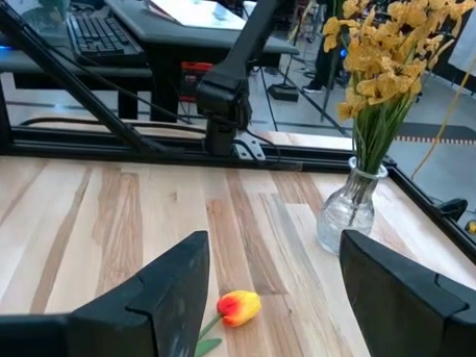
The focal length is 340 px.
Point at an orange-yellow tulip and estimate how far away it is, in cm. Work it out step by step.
Position in the image: (238, 305)
Opposite edges: (221, 316), (258, 297)
Size in the image = √((258 − 221)² + (316 − 297)²) = 42 px
Physical size ≈ 4.5 cm
Distance = focal length × physical size / size in the image = 340 × 4.5 / 42 = 36.4 cm
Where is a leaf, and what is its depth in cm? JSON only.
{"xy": [205, 345], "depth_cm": 33.5}
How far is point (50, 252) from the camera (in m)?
0.40
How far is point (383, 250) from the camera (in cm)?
8.7
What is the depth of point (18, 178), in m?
0.51
